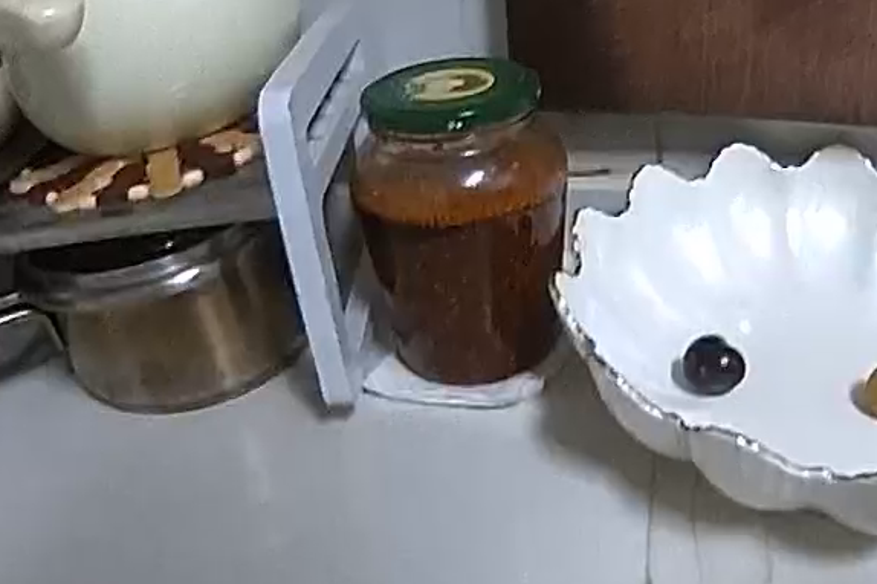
Q: Which direction, left or right, must x grow across the image so that the dark grape at pixel <711, 364> gets a smaller x than the jar?
A: left
Q: Which of the jar or the dark grape at pixel <711, 364> has the larger y coordinate if y increases upward in the image?
A: the jar
Q: If this photo were mirrored by mistake, on which side of the jar would the dark grape at pixel <711, 364> appear, right or left?
A: left
